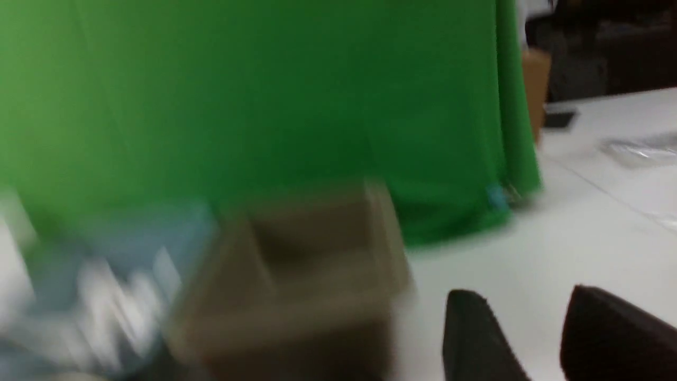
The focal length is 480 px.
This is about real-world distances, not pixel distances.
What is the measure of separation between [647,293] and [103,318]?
60.8 centimetres

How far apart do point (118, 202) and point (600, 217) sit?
68.4 centimetres

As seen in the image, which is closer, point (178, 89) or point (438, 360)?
point (438, 360)

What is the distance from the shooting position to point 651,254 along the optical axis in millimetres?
564

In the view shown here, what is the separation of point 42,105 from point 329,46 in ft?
1.295

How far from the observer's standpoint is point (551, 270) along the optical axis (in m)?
0.573

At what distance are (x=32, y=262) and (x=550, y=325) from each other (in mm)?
696

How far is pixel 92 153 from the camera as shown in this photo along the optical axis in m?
0.665

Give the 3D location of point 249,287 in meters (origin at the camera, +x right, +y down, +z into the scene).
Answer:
(-0.127, 0.114, 0.620)

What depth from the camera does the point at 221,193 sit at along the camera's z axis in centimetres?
67.6

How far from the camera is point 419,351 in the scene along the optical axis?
1.598ft

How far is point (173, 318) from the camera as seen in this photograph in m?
0.445

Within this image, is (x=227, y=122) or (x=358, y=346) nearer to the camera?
(x=358, y=346)

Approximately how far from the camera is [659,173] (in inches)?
31.52

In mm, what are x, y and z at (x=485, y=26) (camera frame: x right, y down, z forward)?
(173, -218, 607)

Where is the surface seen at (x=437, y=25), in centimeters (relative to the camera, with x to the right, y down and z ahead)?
(11.0, -21.5, 59.7)

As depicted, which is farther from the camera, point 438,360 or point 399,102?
point 399,102

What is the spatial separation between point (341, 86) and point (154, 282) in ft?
1.203

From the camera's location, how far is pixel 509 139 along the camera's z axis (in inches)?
27.08

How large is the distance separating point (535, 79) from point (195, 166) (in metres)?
0.656

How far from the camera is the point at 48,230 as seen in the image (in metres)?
0.707
